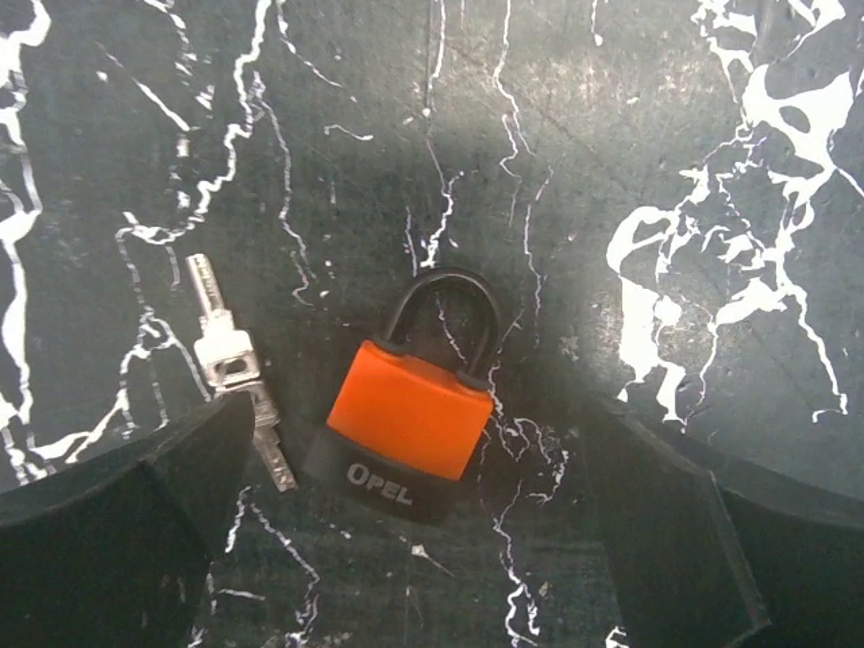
Would turning the camera right reduce the error in centring the key at (226, 351)? Answer in JSON.
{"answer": "no"}
Discarding the one that sits lower in the picture, which of the padlock at (396, 439) or the black shackle at (436, 280) is kept? Answer in JSON.
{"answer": "the black shackle"}
If the key at (226, 351) stays put and the black shackle at (436, 280) is nudged so they separate, which way is the black shackle at (436, 280) nudged, left or right, as the camera sees it? Answer in JSON.
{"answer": "right"}
